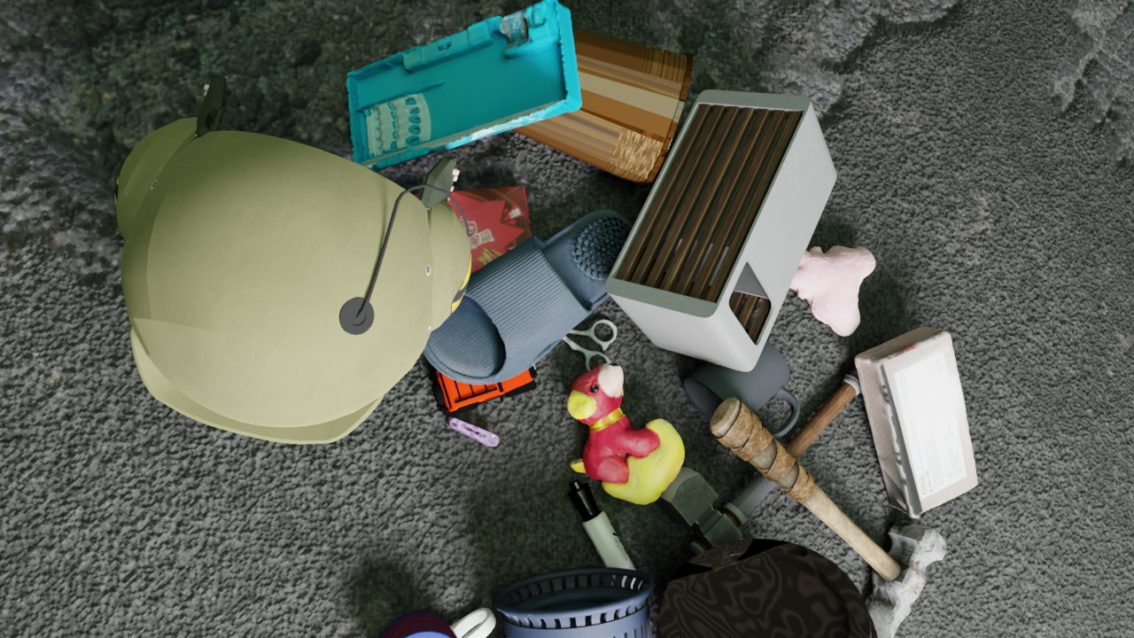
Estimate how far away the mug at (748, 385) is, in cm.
80.1
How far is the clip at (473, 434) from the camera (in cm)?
75.6
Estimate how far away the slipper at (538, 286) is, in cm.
73.6
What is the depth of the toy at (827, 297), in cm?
85.7
